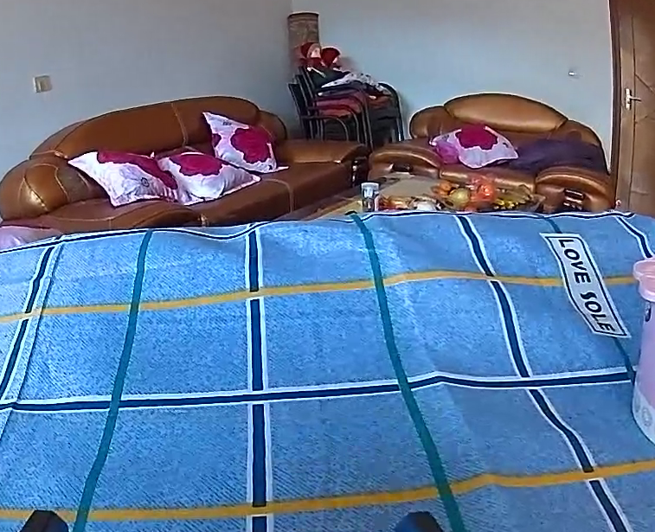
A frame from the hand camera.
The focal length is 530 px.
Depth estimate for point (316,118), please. Maybe 3.84 m.
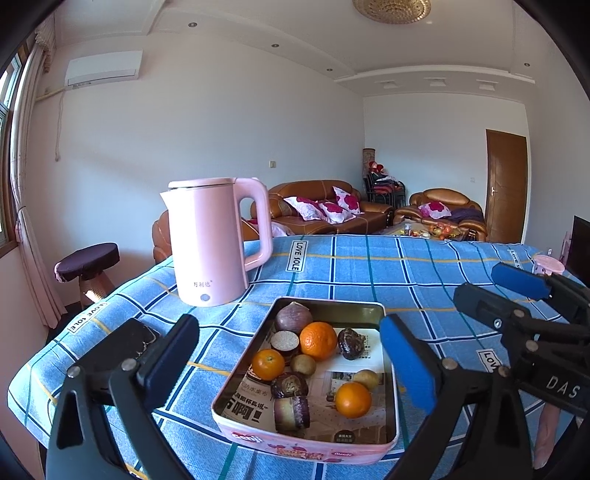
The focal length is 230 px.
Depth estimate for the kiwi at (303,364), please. Maybe 0.22 m.
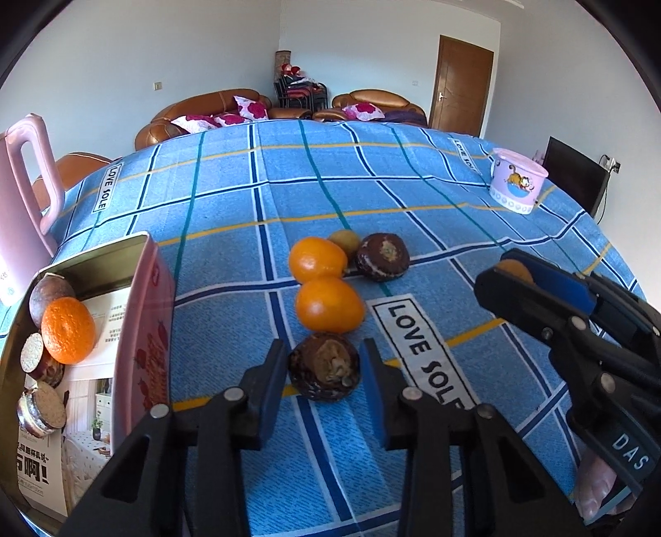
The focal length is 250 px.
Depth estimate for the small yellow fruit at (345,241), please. Maybe 0.18 m.
